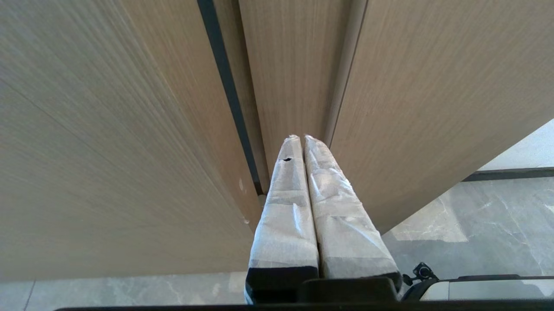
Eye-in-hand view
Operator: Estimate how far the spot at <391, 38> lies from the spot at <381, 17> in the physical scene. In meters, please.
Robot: Approximately 0.015 m
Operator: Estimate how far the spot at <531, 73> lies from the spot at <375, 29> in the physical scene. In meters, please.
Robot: Approximately 0.117 m
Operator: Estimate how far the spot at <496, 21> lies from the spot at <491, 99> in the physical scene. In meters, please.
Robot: Approximately 0.081 m
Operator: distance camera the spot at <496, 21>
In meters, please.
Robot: Approximately 0.139 m
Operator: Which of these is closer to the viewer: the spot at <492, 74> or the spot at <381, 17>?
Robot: The spot at <381, 17>
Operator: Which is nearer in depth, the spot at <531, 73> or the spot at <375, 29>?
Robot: The spot at <375, 29>
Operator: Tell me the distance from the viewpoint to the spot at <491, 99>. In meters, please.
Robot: Approximately 0.201 m
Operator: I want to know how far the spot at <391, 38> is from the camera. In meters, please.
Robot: Approximately 0.144 m
